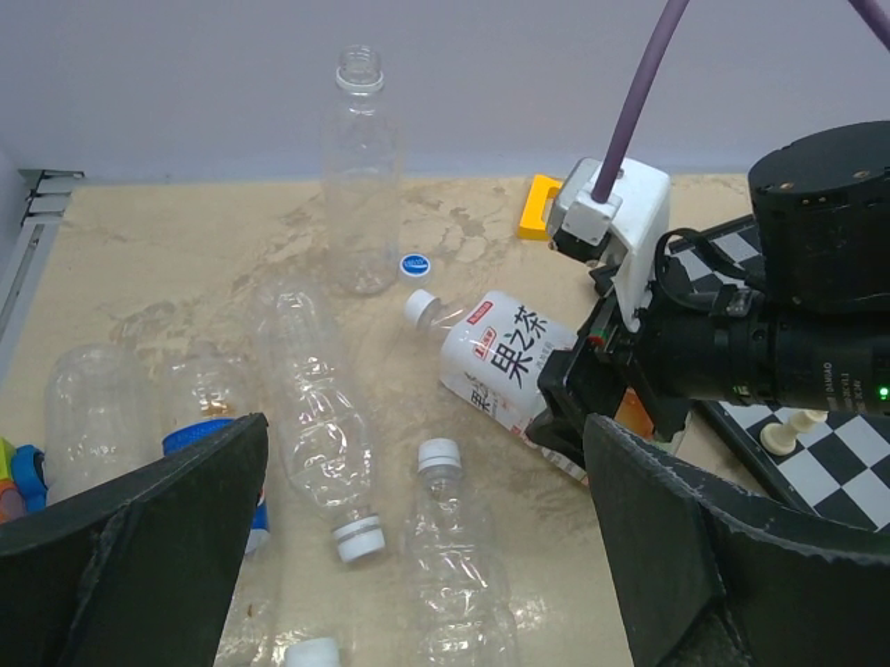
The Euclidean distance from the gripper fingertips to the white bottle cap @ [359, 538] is 23 cm.
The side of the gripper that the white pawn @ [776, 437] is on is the right.
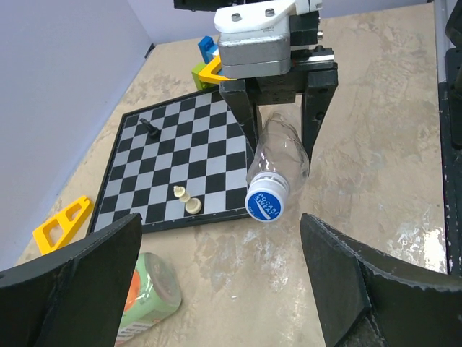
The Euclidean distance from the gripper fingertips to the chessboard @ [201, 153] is 37 cm.
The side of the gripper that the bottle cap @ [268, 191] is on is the right.
